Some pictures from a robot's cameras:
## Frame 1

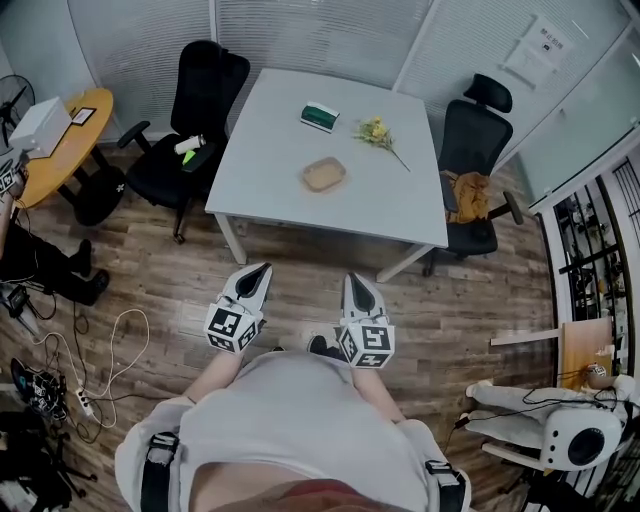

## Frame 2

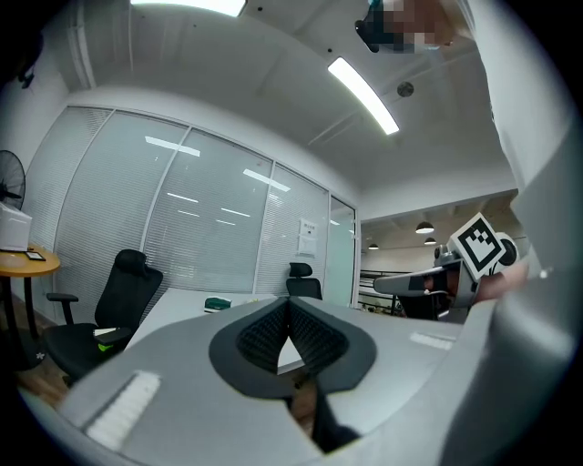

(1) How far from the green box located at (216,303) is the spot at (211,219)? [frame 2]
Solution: 0.80 m
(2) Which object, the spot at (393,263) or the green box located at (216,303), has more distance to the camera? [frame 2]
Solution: the spot at (393,263)
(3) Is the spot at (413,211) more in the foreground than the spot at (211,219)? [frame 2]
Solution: no
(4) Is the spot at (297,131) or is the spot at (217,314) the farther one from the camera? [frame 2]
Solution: the spot at (297,131)
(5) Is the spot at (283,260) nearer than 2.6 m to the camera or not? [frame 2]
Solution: yes
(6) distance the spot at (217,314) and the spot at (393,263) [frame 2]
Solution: 6.63 m
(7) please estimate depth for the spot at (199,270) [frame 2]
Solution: 1.09 m
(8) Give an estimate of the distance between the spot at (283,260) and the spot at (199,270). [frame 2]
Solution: 0.91 m
